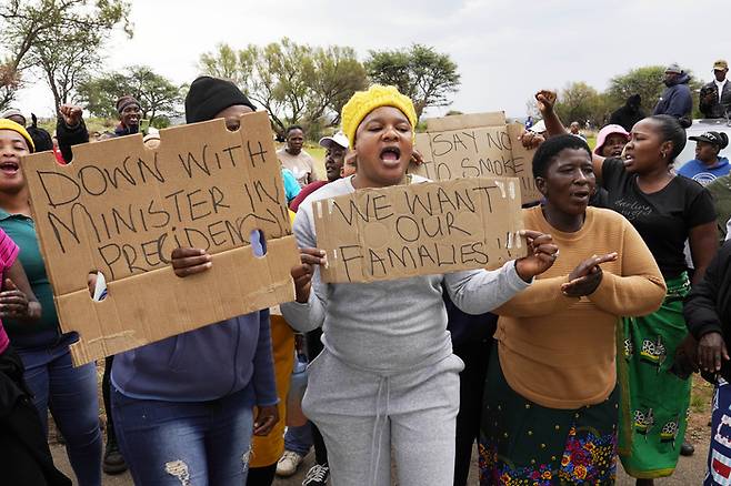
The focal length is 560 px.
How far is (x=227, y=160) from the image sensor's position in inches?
66.6

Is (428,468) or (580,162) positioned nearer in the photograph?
(428,468)

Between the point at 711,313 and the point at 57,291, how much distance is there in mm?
2340

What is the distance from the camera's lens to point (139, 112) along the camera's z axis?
5750 millimetres

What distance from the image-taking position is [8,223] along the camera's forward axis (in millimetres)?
2602

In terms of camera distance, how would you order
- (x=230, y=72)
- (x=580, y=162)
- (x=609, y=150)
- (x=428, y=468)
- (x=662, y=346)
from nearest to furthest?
(x=428, y=468)
(x=580, y=162)
(x=662, y=346)
(x=609, y=150)
(x=230, y=72)

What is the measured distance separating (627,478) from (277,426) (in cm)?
228

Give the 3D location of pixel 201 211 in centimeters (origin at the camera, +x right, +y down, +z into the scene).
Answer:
(-49, -9, 168)

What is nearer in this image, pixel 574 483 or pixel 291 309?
pixel 291 309

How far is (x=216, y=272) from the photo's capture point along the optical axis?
168cm

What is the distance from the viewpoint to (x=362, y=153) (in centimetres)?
210

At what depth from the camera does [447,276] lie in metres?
2.19

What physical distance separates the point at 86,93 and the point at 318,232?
4686cm

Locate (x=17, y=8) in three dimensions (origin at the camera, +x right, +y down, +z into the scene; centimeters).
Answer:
(-1389, -937, 2230)

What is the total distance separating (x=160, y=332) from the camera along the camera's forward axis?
5.37ft

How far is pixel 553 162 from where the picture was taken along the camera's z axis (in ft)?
7.81

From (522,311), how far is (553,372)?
12.5 inches

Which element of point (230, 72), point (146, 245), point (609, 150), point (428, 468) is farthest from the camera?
point (230, 72)

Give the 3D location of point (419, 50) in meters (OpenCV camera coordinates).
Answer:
(5.79, -20.72, 60.12)

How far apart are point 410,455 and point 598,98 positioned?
2506 inches

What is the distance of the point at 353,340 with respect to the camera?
79.3 inches

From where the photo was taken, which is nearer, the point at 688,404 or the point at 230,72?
the point at 688,404

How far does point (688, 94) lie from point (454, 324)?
22.3 feet
